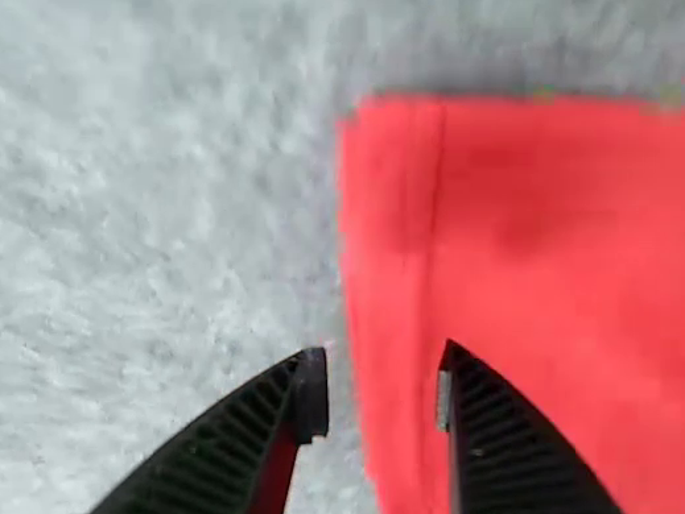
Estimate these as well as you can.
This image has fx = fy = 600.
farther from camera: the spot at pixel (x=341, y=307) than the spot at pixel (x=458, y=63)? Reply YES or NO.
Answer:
YES
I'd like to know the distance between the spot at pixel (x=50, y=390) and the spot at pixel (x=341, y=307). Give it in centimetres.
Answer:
9.7 centimeters
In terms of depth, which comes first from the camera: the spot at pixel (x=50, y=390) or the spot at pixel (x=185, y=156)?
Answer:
the spot at pixel (x=185, y=156)
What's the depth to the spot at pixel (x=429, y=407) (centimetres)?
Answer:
19.6 centimeters
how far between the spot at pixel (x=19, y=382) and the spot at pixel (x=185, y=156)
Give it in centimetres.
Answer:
9.9 centimeters
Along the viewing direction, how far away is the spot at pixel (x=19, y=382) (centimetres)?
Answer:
18.7 centimeters
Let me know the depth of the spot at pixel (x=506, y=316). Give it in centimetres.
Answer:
17.4 centimeters
